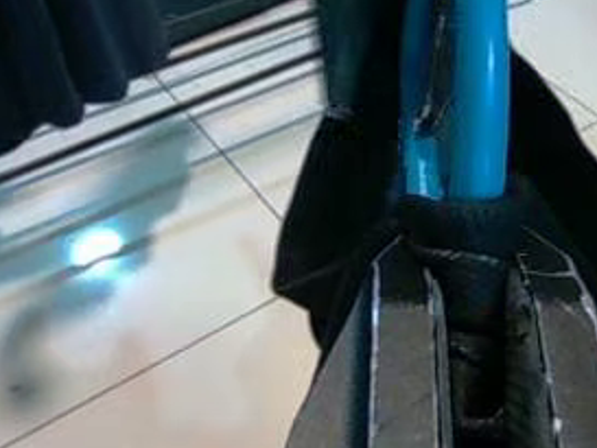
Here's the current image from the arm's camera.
Between the surface at <51, 350> and the surface at <504, 431>, the more distant from the lens is the surface at <51, 350>.
In the real scene, the surface at <123, 368> and the surface at <519, 315> are separated by 1.128 m, point to point.
The surface at <5, 248> has a depth from the camera of 1.313 m.
From where the picture was taken, the surface at <519, 315> is about 0.086 m away.
In camera coordinates, the surface at <418, 232> has a depth of 0.093 m.
In camera coordinates, the surface at <123, 368> has a depth of 1.175 m.
The direct distance between the surface at <51, 350> and the surface at <154, 366> works out to 0.131 m.
